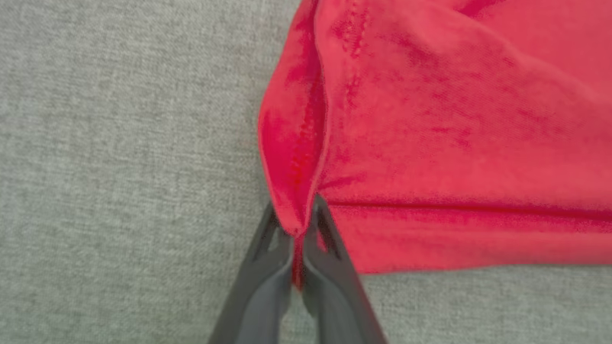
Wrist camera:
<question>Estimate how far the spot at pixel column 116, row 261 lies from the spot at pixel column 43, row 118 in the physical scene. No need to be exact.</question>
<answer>5 cm</answer>
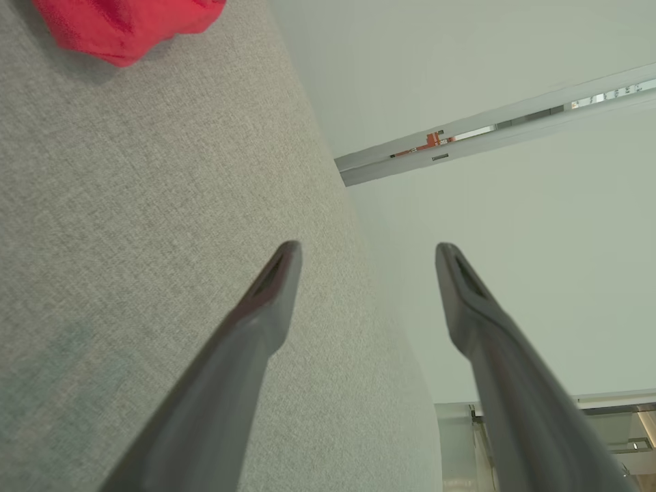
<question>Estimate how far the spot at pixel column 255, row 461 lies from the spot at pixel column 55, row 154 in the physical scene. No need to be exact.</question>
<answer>19 cm</answer>
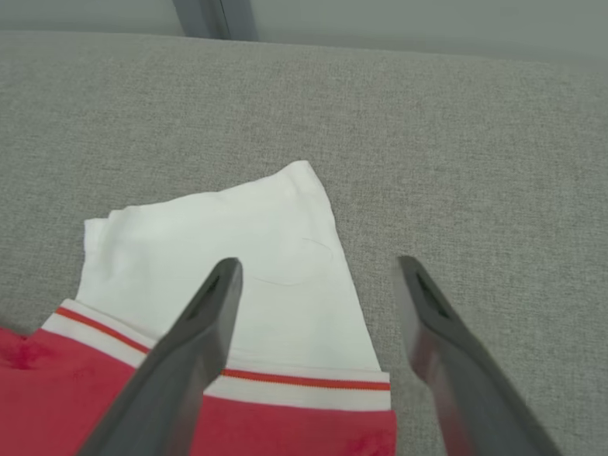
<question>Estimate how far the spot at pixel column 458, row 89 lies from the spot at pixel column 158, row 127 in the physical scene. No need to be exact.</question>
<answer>19 cm</answer>
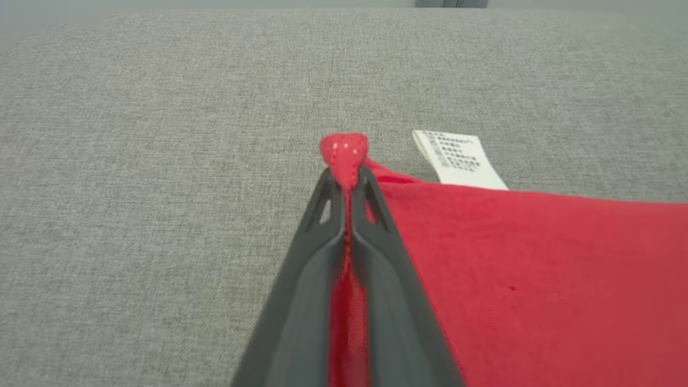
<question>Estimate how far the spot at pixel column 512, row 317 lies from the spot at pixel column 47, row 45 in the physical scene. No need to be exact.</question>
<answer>29 cm</answer>
